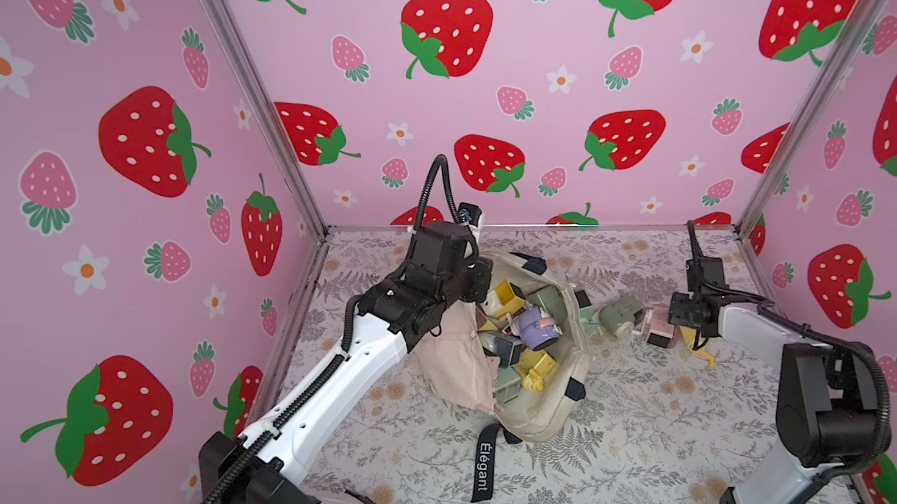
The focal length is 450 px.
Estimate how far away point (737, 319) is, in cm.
65.6
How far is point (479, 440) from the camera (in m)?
0.853
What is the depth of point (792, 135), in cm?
103.1
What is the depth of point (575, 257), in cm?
117.9
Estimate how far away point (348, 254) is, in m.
1.181
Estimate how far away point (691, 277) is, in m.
0.803
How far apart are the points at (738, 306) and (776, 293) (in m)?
0.592
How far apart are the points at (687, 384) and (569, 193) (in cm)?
55.3
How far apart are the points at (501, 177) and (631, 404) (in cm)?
62.8
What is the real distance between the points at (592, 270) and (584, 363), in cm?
39.2
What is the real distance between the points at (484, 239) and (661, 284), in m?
0.477
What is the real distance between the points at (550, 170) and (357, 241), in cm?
55.2
